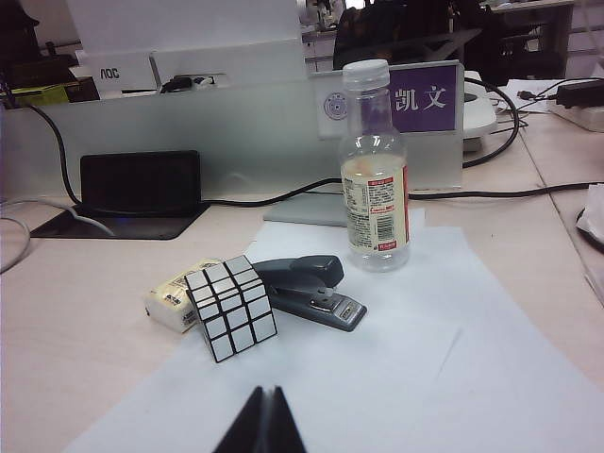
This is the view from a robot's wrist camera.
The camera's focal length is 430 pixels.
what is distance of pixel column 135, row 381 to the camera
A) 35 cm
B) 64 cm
A
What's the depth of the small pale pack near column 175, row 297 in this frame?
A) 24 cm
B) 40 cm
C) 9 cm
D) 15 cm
B
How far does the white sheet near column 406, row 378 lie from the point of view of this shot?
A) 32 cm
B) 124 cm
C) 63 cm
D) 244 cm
A
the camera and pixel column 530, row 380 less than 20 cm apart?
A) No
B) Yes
A
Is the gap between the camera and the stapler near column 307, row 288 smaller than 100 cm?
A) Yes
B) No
A
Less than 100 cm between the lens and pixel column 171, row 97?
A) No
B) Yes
B
